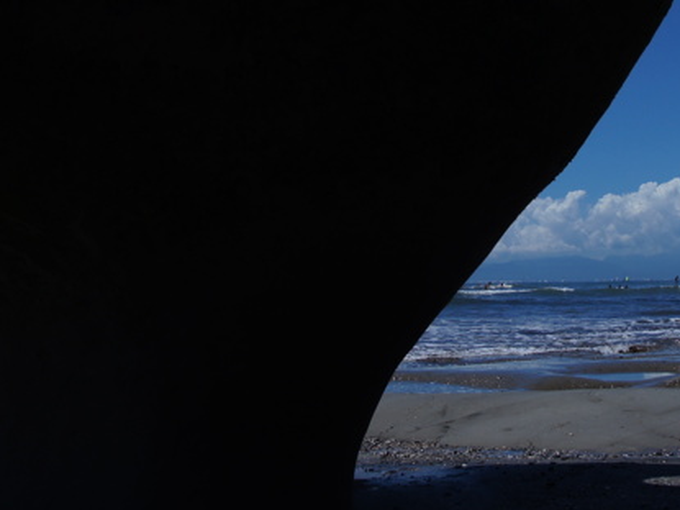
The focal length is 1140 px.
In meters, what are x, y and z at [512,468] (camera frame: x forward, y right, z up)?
(7.50, 1.14, -1.39)

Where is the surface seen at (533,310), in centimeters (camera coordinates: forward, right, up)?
(4225, 729, -209)

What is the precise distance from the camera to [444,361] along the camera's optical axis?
70.8ft

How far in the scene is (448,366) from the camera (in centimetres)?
2045

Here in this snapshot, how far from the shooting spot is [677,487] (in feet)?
20.0

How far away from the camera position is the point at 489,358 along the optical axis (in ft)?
72.6

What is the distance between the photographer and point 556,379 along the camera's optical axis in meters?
17.1

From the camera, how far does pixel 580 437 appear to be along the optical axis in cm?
996

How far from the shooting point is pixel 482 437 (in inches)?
414

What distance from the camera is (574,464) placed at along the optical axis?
7431mm

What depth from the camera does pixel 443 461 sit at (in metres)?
8.73
